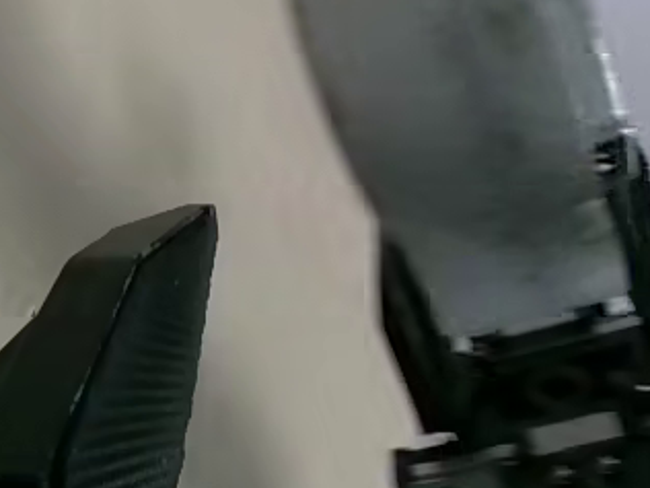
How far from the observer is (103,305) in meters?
0.074

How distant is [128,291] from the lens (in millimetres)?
76

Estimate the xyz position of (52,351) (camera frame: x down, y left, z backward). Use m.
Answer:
(0.009, 0.023, -0.070)

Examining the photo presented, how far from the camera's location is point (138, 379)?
0.076 m

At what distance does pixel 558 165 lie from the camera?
0.343 feet

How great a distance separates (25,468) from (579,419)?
0.130 m

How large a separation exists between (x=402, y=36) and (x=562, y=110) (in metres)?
0.022

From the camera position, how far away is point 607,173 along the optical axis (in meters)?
0.110

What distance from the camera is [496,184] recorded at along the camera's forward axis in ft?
0.351

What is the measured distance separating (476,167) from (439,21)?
0.066 ft

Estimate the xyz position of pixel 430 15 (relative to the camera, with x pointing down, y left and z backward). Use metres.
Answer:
(-0.028, -0.013, -0.095)

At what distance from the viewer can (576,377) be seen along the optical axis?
0.164 m

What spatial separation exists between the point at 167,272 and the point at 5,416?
0.025 meters

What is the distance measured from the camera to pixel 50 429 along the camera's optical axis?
64 millimetres

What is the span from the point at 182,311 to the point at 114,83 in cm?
21.2

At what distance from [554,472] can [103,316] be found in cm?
12.7

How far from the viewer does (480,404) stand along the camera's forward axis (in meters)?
0.170

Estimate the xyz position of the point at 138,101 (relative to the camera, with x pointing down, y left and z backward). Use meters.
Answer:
(-0.052, 0.068, -0.297)
